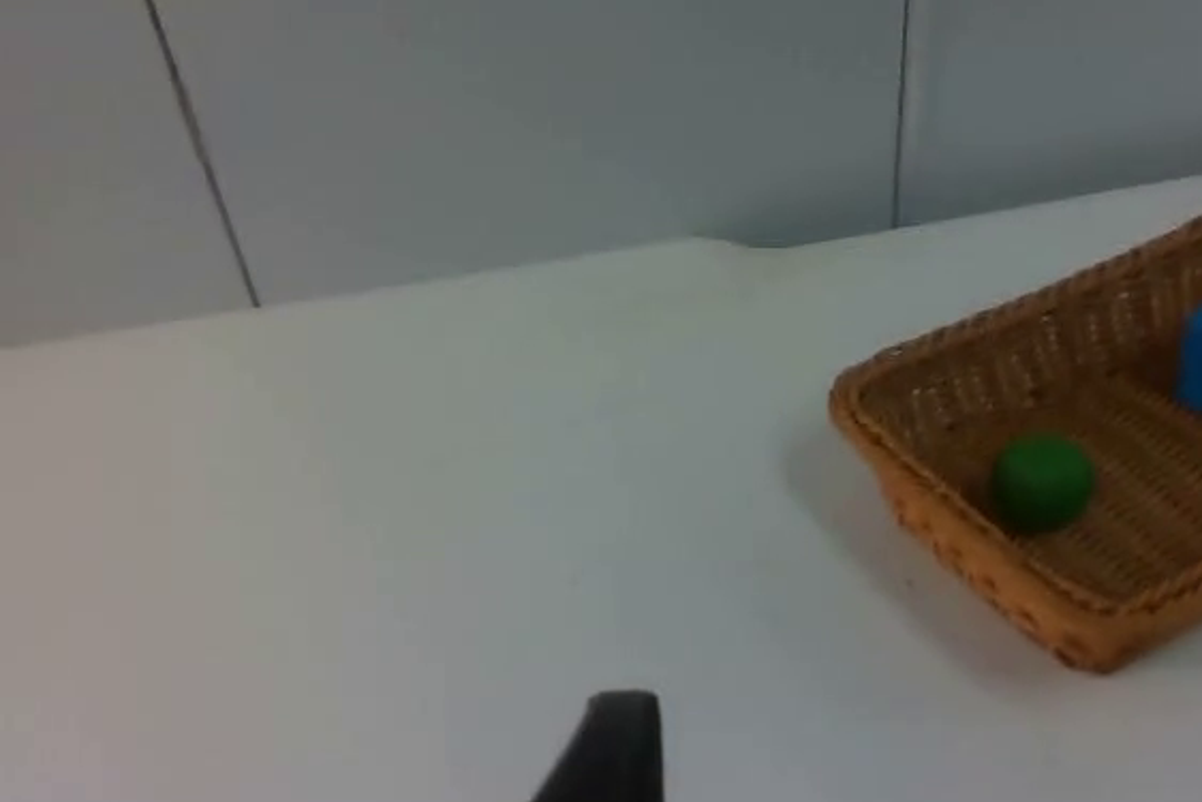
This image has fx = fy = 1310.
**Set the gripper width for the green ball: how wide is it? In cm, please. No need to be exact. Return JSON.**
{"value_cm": 4}

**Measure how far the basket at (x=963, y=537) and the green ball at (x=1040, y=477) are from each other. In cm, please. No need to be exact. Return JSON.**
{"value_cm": 6}

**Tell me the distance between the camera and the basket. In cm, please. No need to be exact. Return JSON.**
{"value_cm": 53}

